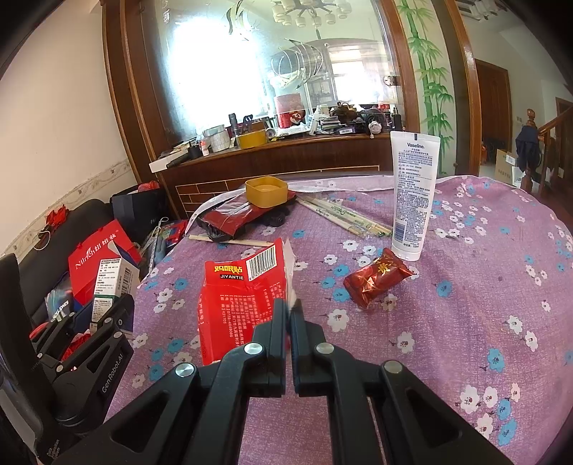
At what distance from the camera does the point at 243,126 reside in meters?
0.779

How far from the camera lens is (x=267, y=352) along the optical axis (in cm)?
7.3

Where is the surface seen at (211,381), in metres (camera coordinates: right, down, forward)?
(-0.024, 0.044, 0.060)

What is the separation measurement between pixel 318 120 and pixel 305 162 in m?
0.162

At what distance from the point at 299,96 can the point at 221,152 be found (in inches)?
15.46

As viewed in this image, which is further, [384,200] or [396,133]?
[384,200]

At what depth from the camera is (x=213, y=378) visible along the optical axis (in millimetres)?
61

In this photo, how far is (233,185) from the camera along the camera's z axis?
33.96 inches

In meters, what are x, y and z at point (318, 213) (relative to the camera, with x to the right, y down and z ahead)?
(0.066, -0.062, 0.401)

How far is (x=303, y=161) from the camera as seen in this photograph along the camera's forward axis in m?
0.704

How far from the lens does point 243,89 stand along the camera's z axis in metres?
0.791

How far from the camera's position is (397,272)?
201mm

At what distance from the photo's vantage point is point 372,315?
0.675 ft

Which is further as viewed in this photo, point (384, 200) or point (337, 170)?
point (337, 170)

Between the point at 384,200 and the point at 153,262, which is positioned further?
the point at 153,262

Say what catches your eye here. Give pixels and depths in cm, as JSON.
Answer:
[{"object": "table", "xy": [465, 285], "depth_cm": 19.5}, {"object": "red packet", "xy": [243, 297], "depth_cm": 14.3}]

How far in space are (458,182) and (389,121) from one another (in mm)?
340

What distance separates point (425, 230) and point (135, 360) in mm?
391
